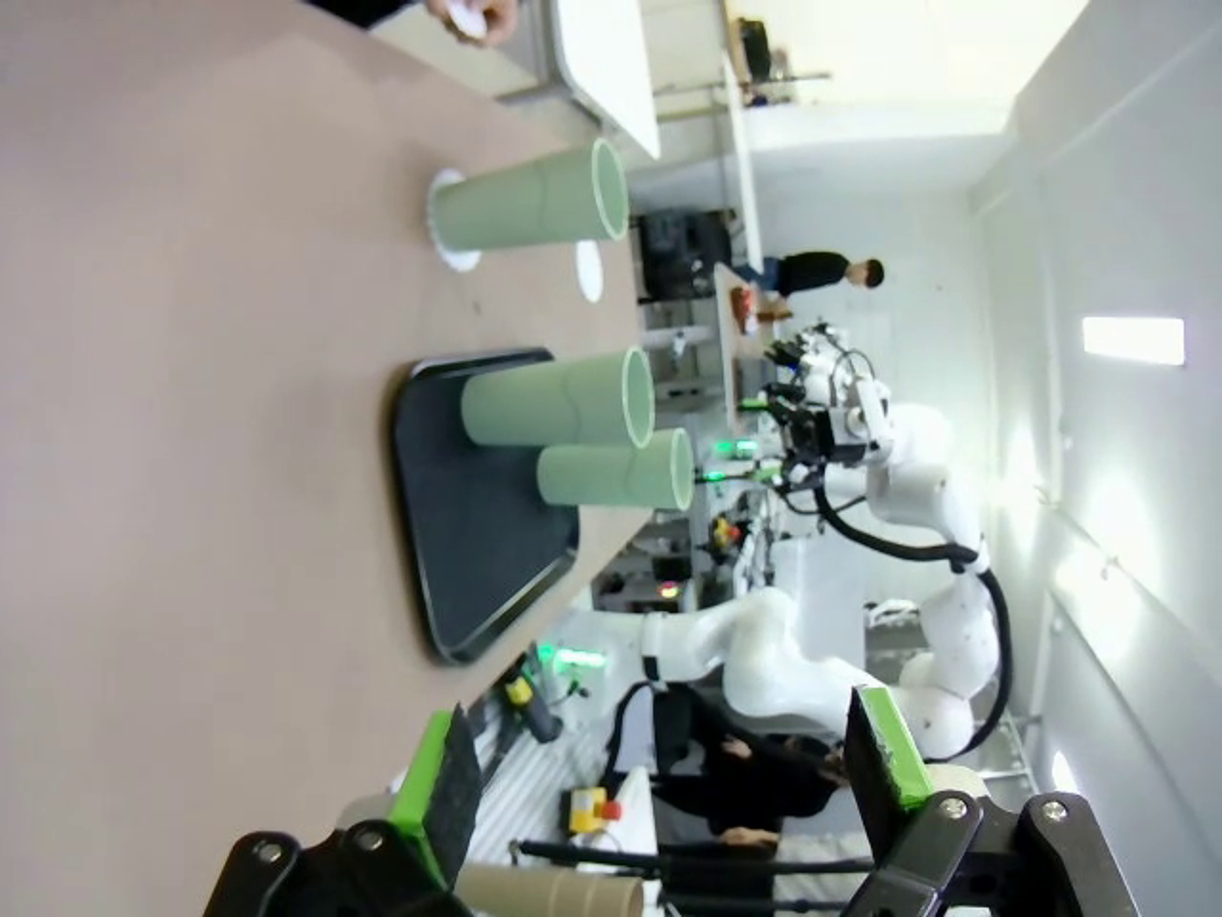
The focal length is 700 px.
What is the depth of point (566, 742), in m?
1.17
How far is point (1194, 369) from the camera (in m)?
2.16
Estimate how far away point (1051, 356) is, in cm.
370.4
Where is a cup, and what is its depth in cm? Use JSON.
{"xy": [596, 400], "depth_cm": 56.8}
